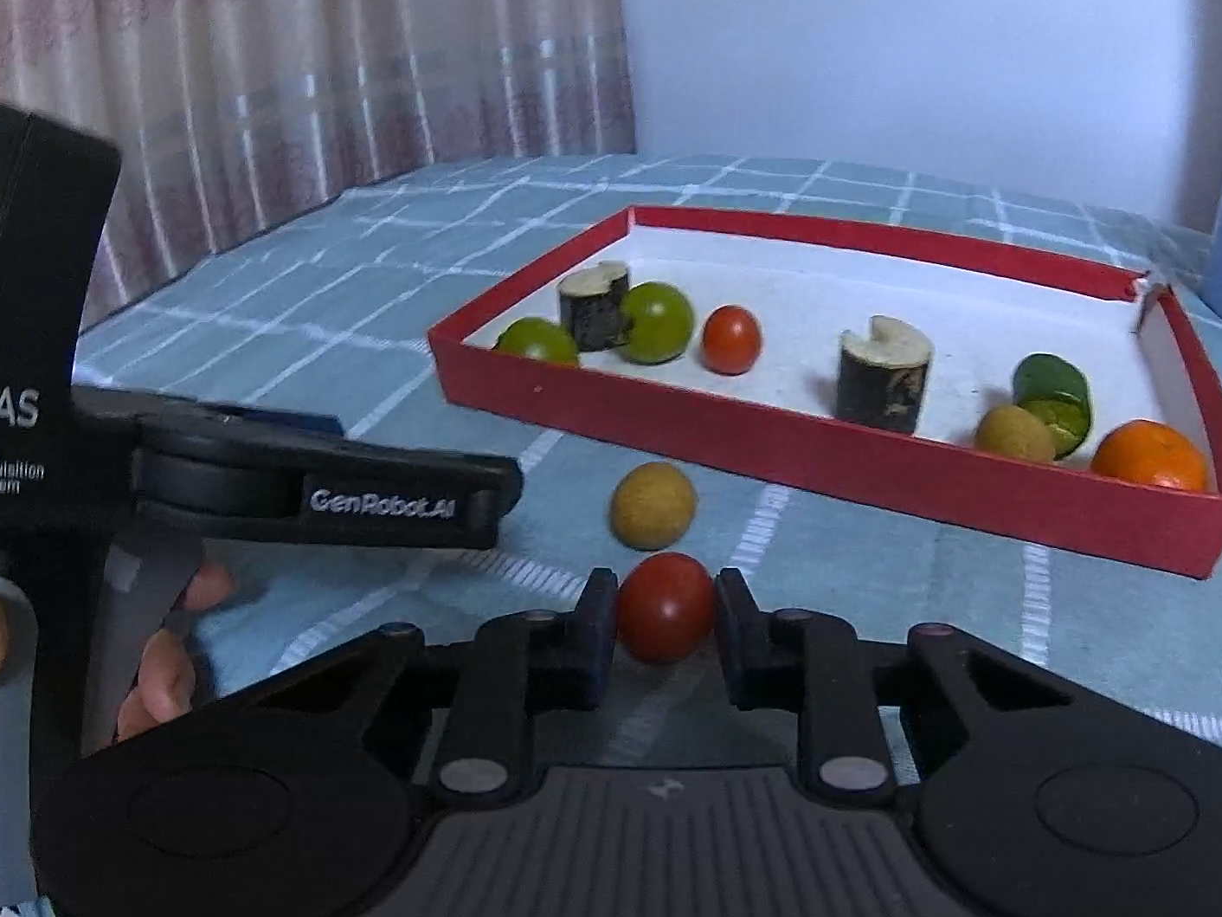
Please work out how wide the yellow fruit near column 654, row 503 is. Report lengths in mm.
Approx. 27mm
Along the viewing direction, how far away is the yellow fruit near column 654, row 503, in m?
Approx. 0.186m
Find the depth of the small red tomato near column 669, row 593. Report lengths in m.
Approx. 0.128m
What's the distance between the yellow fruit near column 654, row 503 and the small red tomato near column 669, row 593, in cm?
Approx. 5.9cm
